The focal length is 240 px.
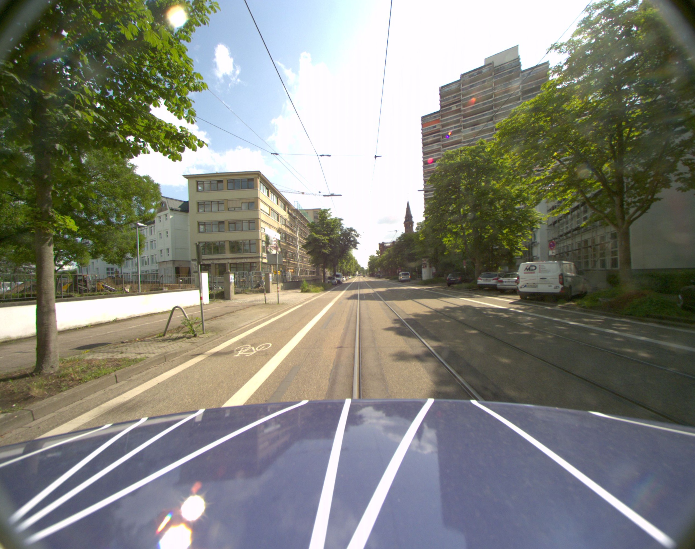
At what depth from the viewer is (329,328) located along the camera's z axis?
7.75 m

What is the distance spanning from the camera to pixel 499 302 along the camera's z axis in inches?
508

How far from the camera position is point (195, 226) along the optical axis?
4542 centimetres

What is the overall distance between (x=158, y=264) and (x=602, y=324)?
8104 centimetres

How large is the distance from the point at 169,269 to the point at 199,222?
16.6m

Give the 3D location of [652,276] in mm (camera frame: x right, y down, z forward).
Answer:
(16371, -45, 13159)

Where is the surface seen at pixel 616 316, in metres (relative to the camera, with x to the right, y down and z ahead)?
(8.85, 1.29, 8.09)

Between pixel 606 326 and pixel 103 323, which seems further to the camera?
pixel 103 323

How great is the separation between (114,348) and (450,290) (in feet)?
73.7

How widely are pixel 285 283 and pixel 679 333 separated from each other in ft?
92.7

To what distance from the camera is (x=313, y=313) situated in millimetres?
11065

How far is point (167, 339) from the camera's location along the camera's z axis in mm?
7274

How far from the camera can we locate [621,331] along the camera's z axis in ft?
21.2

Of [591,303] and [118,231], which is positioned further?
[118,231]

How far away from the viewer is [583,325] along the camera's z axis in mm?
7170

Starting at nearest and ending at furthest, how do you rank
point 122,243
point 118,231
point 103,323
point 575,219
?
point 103,323 → point 122,243 → point 118,231 → point 575,219

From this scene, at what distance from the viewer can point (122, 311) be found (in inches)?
362

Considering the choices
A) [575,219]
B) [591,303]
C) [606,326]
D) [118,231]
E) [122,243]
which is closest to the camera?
[606,326]

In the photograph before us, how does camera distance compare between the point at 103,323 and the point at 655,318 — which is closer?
the point at 655,318

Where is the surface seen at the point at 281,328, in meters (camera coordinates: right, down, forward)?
(-2.28, 1.72, 8.22)

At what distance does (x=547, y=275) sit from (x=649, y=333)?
5674 mm

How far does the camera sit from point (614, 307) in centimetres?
845

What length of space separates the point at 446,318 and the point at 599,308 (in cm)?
565
